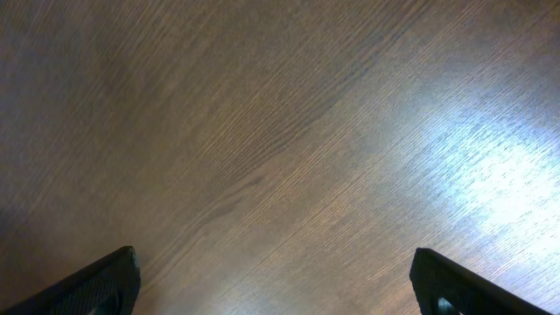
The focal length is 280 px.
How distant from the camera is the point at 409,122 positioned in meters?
0.291

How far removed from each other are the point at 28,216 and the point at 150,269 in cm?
16.5

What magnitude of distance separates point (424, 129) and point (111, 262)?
0.973 ft

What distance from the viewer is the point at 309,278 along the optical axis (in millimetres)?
351

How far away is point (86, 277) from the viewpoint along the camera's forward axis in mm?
70

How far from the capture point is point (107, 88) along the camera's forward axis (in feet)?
0.991

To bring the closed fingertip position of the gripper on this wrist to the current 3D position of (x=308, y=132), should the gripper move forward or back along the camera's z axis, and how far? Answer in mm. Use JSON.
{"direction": "forward", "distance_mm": 206}

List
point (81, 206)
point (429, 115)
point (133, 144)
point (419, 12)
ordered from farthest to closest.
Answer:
point (81, 206) → point (133, 144) → point (429, 115) → point (419, 12)

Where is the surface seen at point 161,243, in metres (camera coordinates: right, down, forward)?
(-0.144, 0.108, 0.351)

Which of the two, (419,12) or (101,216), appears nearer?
(419,12)

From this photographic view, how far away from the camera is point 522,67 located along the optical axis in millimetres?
269

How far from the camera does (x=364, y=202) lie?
0.318m

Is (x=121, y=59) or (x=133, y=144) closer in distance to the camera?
(x=121, y=59)

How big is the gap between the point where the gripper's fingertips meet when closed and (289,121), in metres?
0.216

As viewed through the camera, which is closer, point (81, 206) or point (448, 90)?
point (448, 90)

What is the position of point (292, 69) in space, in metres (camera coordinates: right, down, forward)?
(0.015, -0.087, 0.284)

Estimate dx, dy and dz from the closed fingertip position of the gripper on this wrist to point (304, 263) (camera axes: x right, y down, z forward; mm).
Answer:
(33, 96, 250)

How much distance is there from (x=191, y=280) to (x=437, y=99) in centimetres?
35.7

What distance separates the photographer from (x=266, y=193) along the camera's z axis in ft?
1.059

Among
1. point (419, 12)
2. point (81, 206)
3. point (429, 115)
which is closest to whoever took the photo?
point (419, 12)

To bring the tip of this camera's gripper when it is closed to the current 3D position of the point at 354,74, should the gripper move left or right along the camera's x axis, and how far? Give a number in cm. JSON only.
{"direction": "right", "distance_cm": 7.7}

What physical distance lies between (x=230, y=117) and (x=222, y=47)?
70 mm

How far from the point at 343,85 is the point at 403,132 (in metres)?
0.080

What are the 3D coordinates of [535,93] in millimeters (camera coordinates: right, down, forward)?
(252, -62, 275)

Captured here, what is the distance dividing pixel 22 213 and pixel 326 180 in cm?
37.9

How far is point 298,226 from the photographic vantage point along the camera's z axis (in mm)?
332

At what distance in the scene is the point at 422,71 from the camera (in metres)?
0.276
